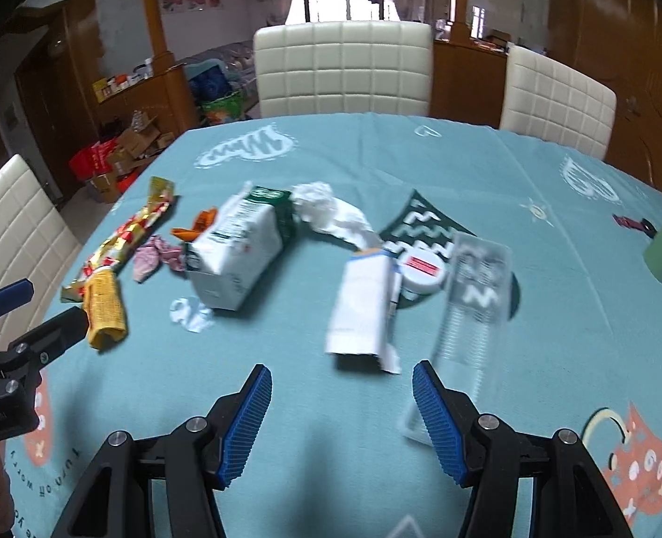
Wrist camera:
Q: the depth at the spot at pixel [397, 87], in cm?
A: I'd estimate 53.7 centimeters.
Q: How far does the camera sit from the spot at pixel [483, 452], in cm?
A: About 5.9 centimeters from the camera.
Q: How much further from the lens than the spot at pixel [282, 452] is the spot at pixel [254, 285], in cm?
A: Just about 8.6 centimeters.
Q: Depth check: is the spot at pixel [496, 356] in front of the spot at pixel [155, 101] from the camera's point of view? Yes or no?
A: yes
